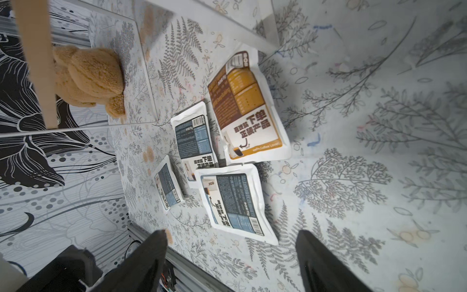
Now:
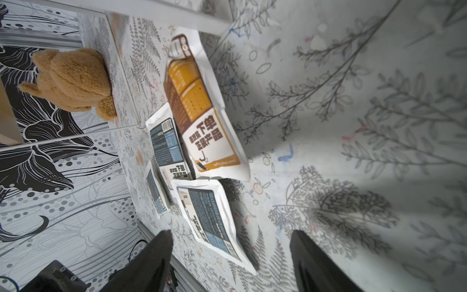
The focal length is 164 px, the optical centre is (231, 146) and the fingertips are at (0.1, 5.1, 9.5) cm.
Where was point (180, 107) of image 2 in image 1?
[232, 103]
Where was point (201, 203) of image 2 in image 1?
[230, 186]
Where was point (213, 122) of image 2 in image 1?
[264, 114]
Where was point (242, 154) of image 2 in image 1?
[285, 138]
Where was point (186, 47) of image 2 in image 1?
[246, 60]
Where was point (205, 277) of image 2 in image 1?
[215, 264]
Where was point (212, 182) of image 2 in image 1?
[246, 166]
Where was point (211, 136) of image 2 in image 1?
[260, 125]
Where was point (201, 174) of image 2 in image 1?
[232, 161]
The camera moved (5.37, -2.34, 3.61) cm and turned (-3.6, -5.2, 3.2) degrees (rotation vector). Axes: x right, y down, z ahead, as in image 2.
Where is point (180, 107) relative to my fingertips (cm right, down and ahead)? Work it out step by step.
In image 1: (232, 103)
Lens distortion: small
Corrected for the turn = (232, 103) rotated by (3.6, 5.2, -3.2) degrees = (244, 91)
Disparity in x = 244 - 180 = 64 px
Pixels from centre = 244 - 231 = 13 px
Depth = (focal length * move right - pixels from centre * move ahead) / disparity = (164 * 5.37 - 13 * 3.61) / 64 = (880.68 - 46.93) / 64 = 833.75 / 64 = 13.0 cm
Right of the camera ≈ -4.0 cm
Down from the camera ≈ -2.8 cm
Offset = (right, down, depth) - fingertips = (-4.0, -2.8, 13.0) - (0.1, 5.1, 9.5) = (-4.1, -7.9, 3.5) cm
If I closed now, would that point be between the fingertips? no
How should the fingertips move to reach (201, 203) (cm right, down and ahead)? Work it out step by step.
In image 1: (230, 186)
Lens distortion: small
Corrected for the turn = (230, 186) rotated by (3.6, 5.2, -3.2) degrees = (247, 175)
Disparity in x = 247 - 201 = 46 px
Pixels from centre = 247 - 231 = 16 px
Depth = (focal length * move right - pixels from centre * move ahead) / disparity = (164 * 5.37 - 16 * 3.61) / 46 = (880.68 - 57.76) / 46 = 822.92 / 46 = 17.9 cm
Right of the camera ≈ -3.2 cm
Down from the camera ≈ 5.9 cm
Offset = (right, down, depth) - fingertips = (-3.2, 5.9, 17.9) - (0.1, 5.1, 9.5) = (-3.3, 0.8, 8.4) cm
If I closed now, would that point be between the fingertips? no
